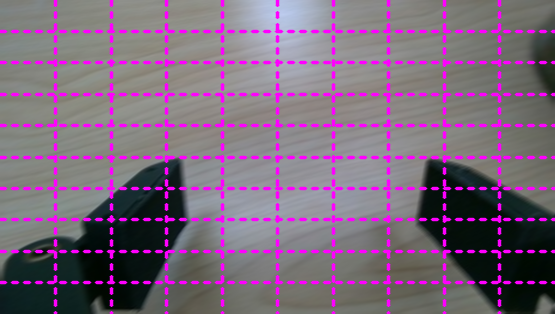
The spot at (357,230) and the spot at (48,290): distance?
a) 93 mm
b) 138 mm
a)

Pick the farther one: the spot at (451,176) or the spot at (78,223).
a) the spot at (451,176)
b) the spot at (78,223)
b)

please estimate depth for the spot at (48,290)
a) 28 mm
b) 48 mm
b)

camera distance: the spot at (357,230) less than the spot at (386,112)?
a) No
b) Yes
b)

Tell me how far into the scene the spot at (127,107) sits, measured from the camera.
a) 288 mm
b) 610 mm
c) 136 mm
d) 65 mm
c)

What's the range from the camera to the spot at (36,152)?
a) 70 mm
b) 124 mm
b)

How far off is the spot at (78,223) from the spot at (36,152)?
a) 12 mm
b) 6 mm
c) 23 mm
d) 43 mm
d)

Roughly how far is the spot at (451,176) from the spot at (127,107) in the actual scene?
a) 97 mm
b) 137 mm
b)

